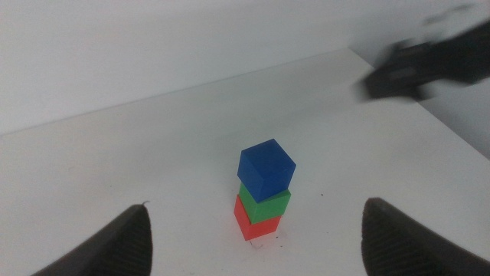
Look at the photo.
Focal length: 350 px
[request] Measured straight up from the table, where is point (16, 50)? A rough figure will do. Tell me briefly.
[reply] It's 6 in up.
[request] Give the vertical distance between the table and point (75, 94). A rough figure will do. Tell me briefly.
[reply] Its height is 2 in.
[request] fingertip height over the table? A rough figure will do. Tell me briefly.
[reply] The tips are 14 in up.
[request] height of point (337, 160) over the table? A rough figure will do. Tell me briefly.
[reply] It's 0 in up.
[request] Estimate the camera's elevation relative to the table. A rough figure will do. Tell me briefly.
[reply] The camera is at 19 in.
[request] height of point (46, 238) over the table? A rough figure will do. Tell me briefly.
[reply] It's 0 in up.
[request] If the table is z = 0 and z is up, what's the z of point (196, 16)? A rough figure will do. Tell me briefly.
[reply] Its height is 6 in.
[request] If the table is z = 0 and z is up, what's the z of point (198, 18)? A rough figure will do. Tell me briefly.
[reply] It's 6 in up.
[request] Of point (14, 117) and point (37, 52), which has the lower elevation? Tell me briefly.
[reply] Point (14, 117) is lower.
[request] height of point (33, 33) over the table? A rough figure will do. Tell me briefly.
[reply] It's 7 in up.
